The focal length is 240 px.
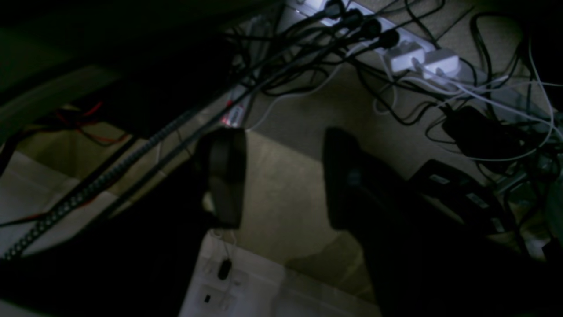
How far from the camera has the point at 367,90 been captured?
564mm

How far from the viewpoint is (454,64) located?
478 mm

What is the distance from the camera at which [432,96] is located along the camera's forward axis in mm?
542

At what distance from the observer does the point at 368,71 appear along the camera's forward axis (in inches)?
21.16
